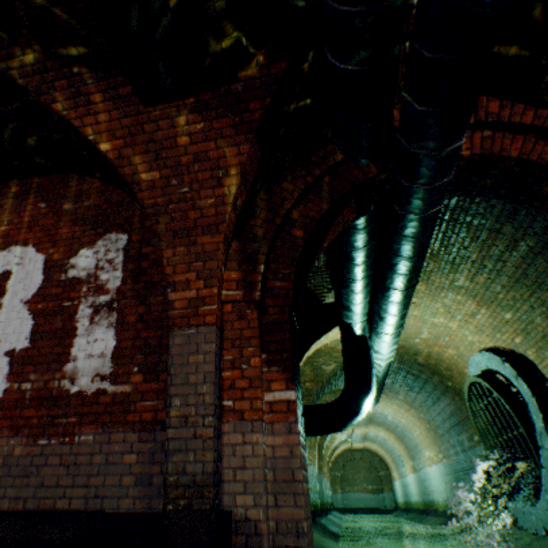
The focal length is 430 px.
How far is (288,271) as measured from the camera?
4.41m

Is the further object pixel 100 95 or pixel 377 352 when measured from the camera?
pixel 377 352

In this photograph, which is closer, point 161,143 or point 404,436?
point 161,143

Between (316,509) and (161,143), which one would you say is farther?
(316,509)

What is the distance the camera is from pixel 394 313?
25.4 ft

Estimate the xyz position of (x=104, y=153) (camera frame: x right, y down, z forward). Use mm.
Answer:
(-1794, -1274, 4403)

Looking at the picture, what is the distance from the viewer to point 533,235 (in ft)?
20.9

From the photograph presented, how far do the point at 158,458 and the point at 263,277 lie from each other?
1.96m

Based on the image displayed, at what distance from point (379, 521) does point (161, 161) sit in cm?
2663

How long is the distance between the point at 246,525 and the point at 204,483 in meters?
0.44

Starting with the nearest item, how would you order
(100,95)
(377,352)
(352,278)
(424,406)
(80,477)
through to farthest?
(80,477) < (100,95) < (352,278) < (377,352) < (424,406)

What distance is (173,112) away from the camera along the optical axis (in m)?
4.25

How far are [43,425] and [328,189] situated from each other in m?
3.81

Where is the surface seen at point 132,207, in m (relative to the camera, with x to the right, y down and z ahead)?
(-1.72, -0.81, 5.09)

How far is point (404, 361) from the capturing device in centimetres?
1328

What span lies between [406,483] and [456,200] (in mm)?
24123

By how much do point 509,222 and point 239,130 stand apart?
424 cm

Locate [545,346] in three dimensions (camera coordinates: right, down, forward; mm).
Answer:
(4360, 1186, 7601)

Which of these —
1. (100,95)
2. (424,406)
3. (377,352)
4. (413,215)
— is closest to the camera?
(100,95)

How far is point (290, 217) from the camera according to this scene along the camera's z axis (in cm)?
468

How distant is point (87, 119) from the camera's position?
4300 mm

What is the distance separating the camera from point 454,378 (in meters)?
12.0

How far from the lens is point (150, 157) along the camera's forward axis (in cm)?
439
